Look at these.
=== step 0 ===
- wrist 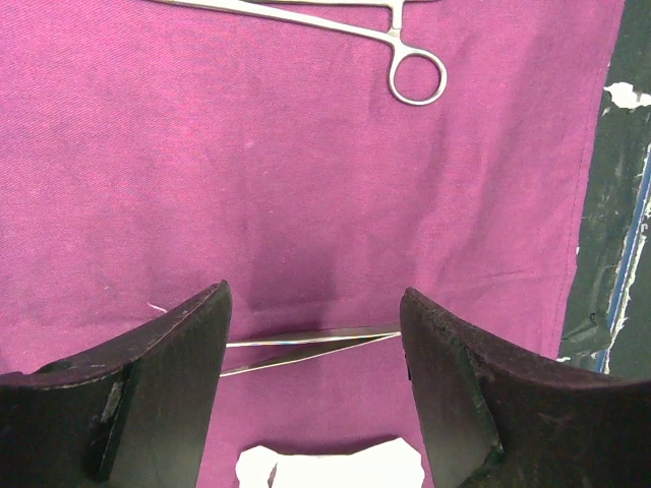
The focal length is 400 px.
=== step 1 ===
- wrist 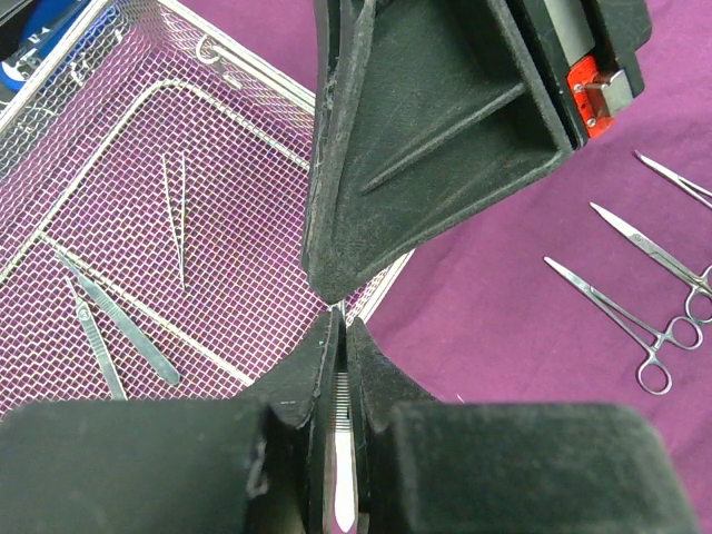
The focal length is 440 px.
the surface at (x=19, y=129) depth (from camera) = 32 centimetres.
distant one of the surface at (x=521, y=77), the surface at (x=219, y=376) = The surface at (x=219, y=376).
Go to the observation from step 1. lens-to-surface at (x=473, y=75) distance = 11 centimetres.
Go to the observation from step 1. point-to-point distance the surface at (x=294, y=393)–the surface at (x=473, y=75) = 9 centimetres.
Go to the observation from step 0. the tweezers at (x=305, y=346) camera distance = 21 centimetres.
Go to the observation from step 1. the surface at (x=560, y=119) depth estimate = 11 centimetres.
